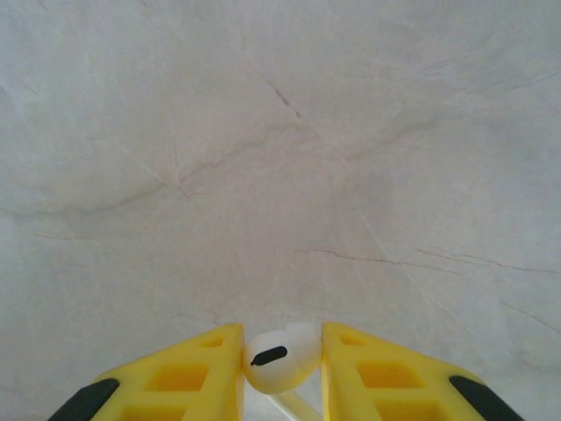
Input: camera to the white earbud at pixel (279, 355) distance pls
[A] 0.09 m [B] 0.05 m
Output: [A] 0.09 m
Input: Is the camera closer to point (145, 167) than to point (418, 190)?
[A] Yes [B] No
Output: [B] No
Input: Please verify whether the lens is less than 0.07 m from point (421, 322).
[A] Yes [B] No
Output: [B] No
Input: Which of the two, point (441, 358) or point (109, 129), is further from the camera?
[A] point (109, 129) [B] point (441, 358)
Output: [A] point (109, 129)
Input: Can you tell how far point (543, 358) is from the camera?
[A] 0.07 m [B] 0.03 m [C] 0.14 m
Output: [C] 0.14 m
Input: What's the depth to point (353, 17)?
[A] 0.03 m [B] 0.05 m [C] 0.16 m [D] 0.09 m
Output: [C] 0.16 m
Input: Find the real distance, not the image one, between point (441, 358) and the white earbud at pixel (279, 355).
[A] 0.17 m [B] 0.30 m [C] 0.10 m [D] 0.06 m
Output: [C] 0.10 m
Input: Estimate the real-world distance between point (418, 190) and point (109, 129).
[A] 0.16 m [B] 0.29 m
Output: [A] 0.16 m
